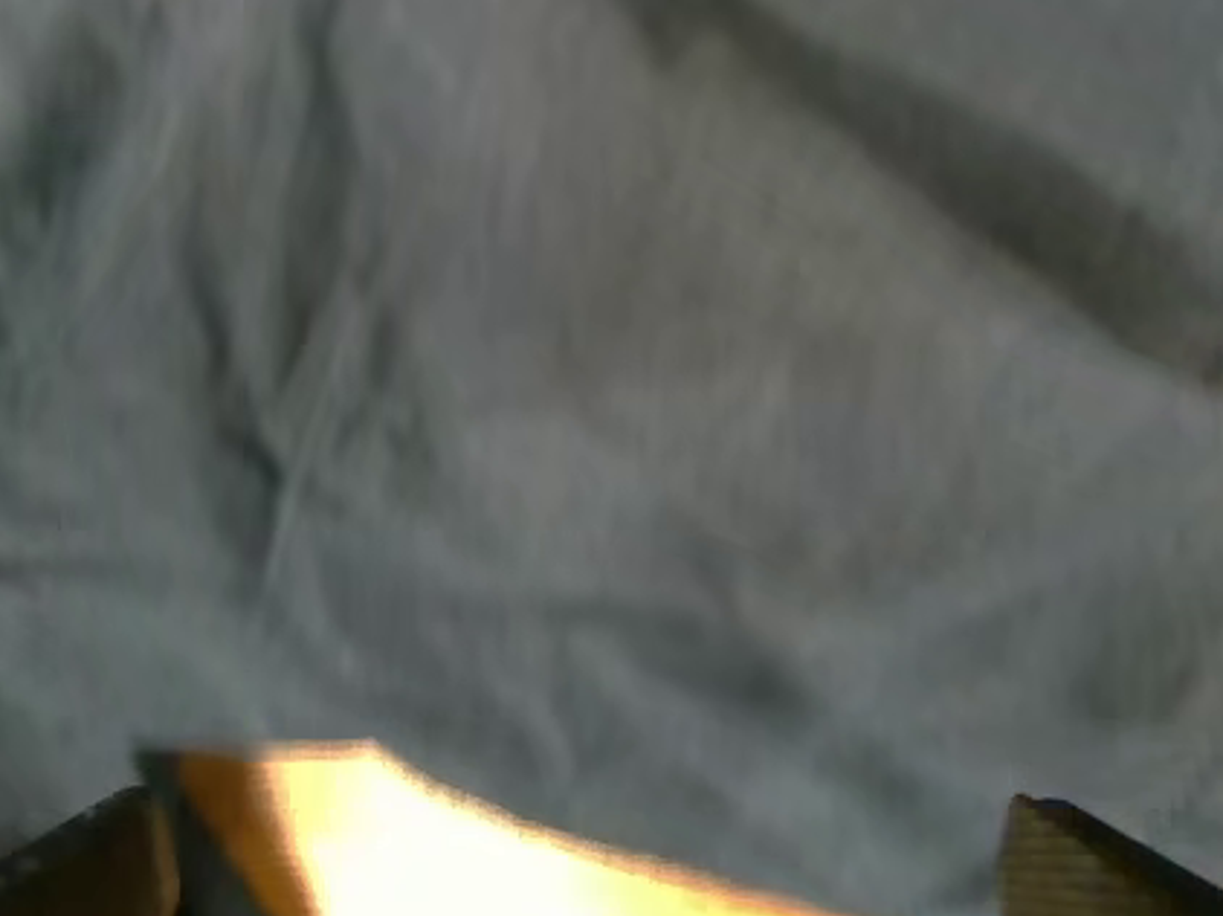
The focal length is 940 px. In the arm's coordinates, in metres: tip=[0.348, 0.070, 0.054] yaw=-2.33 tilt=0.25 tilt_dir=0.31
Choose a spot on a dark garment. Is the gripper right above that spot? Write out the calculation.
Dark garment: pixel (610, 384)
Spot straight below the gripper: (692, 586)
Gap right in the picture ≈ -0.015 m
Gap up in the picture ≈ 0.033 m
Picture right, in the arm's axes = (cos(yaw), sin(yaw)) = (cos(-2.33), sin(-2.33)) = (-0.688, -0.725)
Picture up, in the arm's axes = (-sin(yaw), cos(yaw)) = (0.725, -0.688)
Move = gap right × picture right + gap up × picture up = -0.015 × (-0.688, -0.725) + 0.033 × (0.725, -0.688) = (0.034, -0.012) m
Target = tip + move = (0.348, 0.070) + (0.034, -0.012) = (0.382, 0.058) m
Distance to move = √(0.034² + (-0.012)²) = 0.036 m
Lined up (within 0.02 m)? 0.036 ≥ 0.02, so no
